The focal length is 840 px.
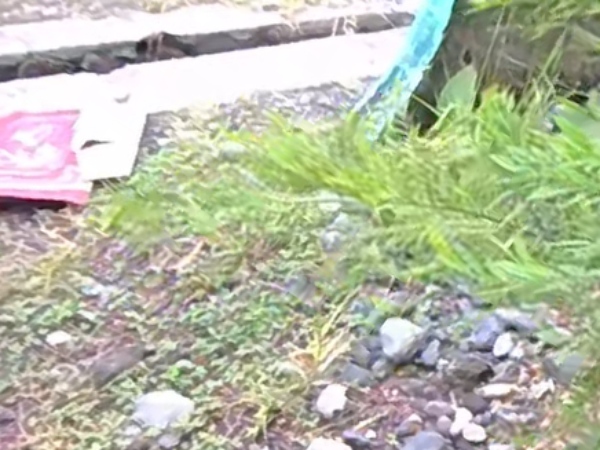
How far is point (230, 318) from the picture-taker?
1.083 meters

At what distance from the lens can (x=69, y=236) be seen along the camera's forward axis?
126.6 centimetres

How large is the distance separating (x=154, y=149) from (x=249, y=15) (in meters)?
1.494

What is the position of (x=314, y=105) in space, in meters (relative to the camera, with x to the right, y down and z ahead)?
(0.033, -0.230, 1.701)

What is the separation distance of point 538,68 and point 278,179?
0.430 metres

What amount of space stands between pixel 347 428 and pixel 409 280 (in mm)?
257

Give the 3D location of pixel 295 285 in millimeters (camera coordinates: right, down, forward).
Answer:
(-5, 82, 1128)

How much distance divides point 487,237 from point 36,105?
0.938m

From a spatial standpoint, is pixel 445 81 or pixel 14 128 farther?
pixel 14 128

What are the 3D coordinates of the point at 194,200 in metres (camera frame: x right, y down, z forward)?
(-0.156, -0.034, 1.330)

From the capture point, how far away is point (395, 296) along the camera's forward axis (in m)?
1.080

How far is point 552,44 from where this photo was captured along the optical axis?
3.802ft

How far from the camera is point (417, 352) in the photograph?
1.007 m

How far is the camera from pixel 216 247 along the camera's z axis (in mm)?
1219

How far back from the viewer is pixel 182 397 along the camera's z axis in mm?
970

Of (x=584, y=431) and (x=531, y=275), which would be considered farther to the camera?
(x=531, y=275)

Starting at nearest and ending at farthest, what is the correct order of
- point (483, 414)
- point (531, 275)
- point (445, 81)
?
point (483, 414)
point (531, 275)
point (445, 81)

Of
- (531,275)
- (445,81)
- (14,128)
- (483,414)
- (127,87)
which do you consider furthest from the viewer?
(127,87)

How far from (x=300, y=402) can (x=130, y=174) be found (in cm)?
61.9

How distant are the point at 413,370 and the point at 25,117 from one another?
2.983 ft

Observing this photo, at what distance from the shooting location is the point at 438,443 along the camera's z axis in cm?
88.8

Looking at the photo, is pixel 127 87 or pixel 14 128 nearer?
pixel 14 128

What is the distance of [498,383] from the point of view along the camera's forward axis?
0.937 m
